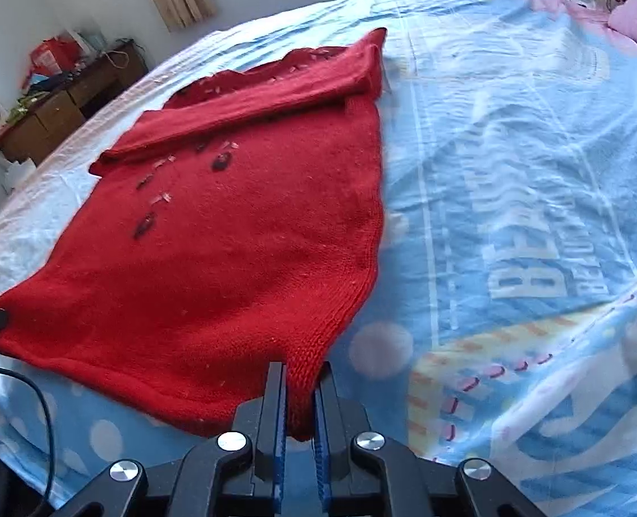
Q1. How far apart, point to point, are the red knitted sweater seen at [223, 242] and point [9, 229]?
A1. 20.7 in

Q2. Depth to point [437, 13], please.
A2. 21.9 in

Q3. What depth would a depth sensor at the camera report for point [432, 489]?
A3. 2.4 in

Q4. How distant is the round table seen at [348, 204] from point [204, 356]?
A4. I can't see the round table here.

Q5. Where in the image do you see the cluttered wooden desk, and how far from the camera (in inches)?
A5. [62, 111], 58.6 in

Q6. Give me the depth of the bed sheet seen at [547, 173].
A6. 7.4 in

